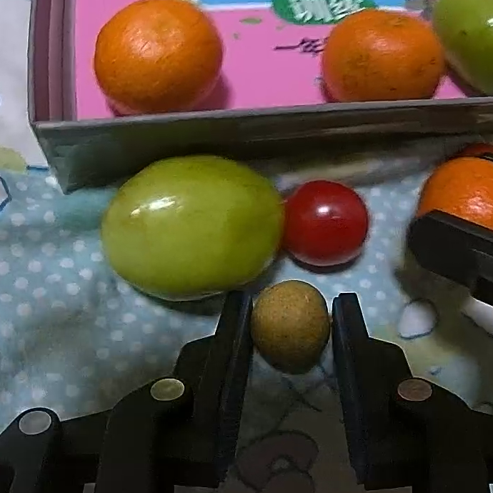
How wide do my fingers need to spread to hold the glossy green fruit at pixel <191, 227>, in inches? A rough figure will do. 2 in
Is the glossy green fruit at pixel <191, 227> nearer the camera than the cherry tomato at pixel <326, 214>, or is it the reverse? the glossy green fruit
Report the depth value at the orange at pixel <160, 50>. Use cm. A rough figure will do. 11 cm
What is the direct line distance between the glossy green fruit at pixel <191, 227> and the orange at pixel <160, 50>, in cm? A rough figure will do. 5 cm
